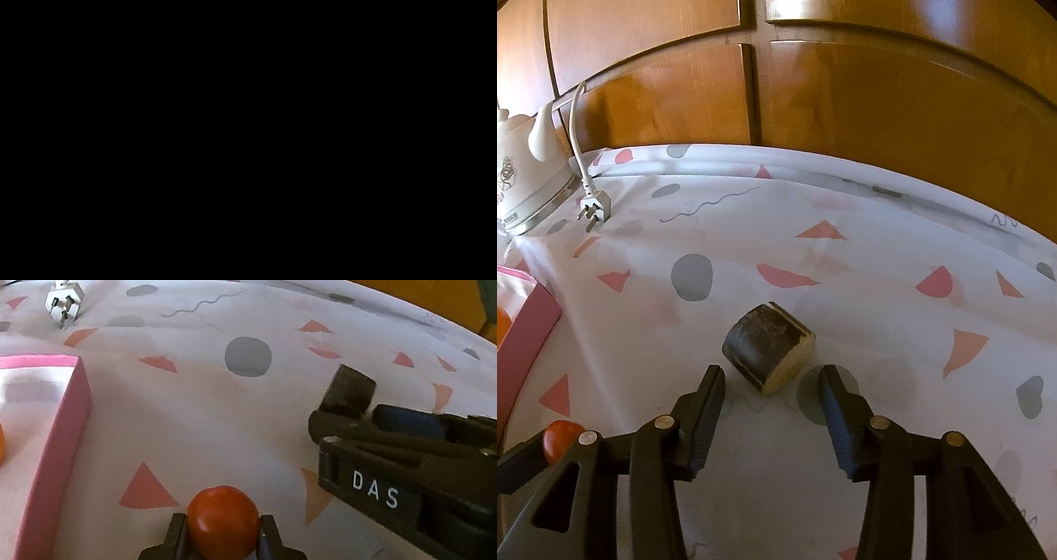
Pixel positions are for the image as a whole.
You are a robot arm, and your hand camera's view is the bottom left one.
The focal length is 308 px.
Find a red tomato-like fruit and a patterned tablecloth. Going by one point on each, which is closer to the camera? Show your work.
Red tomato-like fruit: pixel (222, 531), depth ≈ 10.7 cm
Patterned tablecloth: pixel (274, 403), depth ≈ 18.2 cm
Comparison: 10.7 < 18.2
Closer: red tomato-like fruit
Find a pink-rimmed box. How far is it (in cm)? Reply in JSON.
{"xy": [43, 473], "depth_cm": 10.1}
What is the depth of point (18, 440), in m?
0.136
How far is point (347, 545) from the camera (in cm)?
13.1
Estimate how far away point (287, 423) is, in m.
0.175
